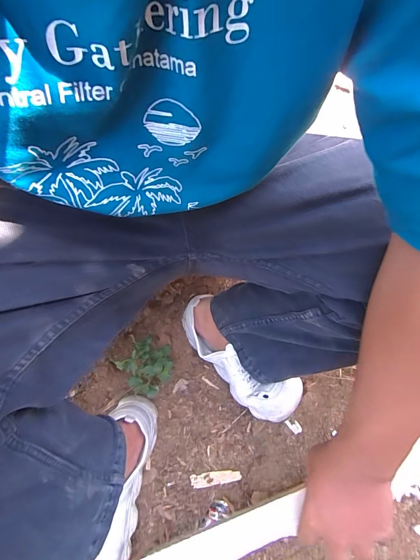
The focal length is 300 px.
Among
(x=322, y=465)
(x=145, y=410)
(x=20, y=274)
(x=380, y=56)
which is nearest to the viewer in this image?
(x=380, y=56)

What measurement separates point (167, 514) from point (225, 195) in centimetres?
55.6

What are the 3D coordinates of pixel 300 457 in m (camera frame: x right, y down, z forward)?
(0.139, 0.273, 0.469)

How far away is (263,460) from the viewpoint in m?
0.50

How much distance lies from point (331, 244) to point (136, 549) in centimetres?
59.2

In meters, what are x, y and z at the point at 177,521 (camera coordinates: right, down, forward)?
(-0.055, 0.409, 0.515)

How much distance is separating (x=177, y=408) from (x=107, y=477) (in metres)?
0.18

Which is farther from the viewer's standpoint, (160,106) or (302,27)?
(160,106)

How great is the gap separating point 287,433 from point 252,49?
0.50 m

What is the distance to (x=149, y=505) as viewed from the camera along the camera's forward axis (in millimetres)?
544

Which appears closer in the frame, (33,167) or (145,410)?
(33,167)

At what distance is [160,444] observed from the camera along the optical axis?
0.57 m

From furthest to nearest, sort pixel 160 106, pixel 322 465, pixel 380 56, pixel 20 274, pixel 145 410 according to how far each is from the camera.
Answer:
pixel 145 410
pixel 322 465
pixel 20 274
pixel 160 106
pixel 380 56

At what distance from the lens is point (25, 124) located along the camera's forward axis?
0.17 meters

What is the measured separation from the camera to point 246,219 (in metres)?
0.31

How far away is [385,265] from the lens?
0.760 ft

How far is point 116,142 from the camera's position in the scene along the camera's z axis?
219 mm

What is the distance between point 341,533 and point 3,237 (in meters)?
0.43

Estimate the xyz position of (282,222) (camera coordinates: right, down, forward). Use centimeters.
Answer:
(7.2, -5.7, 30.2)

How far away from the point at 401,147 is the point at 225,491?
1.858 feet

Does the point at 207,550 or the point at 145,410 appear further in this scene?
the point at 145,410

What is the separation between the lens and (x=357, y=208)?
276mm

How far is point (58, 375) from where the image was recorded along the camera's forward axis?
0.28 m
